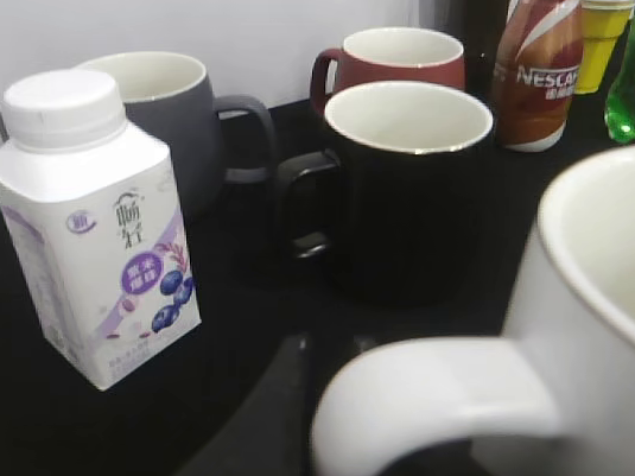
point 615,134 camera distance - 39cm
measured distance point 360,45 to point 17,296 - 25cm
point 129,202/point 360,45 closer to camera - point 129,202
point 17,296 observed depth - 29cm
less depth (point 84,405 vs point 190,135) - point 84,405
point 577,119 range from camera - 46cm
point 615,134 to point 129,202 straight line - 33cm
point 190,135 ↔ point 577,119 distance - 31cm
